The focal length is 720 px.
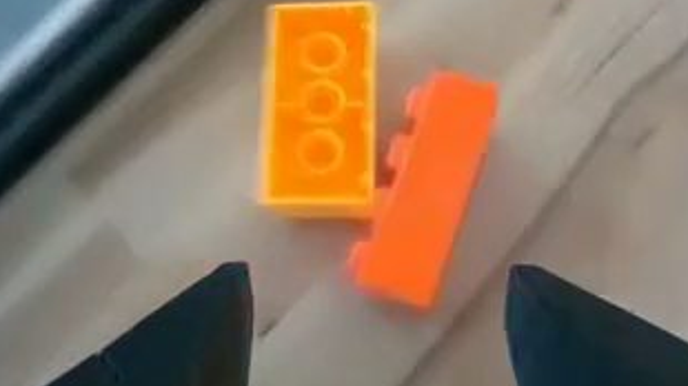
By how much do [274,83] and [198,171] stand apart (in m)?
0.042

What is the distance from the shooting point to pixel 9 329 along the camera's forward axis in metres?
0.226

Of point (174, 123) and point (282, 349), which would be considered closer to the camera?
point (282, 349)

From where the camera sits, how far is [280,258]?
224 mm

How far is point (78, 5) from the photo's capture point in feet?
0.775

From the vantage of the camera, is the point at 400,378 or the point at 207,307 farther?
the point at 400,378

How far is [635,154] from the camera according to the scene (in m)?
0.222

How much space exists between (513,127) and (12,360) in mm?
174

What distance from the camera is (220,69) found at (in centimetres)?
24.3

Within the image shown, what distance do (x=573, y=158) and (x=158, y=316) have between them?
169 millimetres

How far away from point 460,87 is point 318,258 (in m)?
0.068

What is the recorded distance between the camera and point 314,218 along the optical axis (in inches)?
8.89

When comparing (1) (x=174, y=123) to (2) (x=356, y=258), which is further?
(1) (x=174, y=123)

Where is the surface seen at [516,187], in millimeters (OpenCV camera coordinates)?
(53, -2, 223)

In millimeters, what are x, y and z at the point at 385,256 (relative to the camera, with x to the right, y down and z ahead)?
(10, 16, 189)

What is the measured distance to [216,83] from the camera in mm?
242

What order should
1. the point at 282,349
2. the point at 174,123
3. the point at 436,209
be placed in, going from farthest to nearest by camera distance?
the point at 174,123 > the point at 282,349 > the point at 436,209

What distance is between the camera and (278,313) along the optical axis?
0.719ft

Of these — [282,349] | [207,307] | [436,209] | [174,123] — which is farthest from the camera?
[174,123]

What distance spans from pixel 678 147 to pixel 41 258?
0.204m

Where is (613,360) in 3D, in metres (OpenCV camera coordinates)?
(0.028, 0.017, 0.077)

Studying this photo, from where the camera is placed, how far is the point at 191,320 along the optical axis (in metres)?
0.083
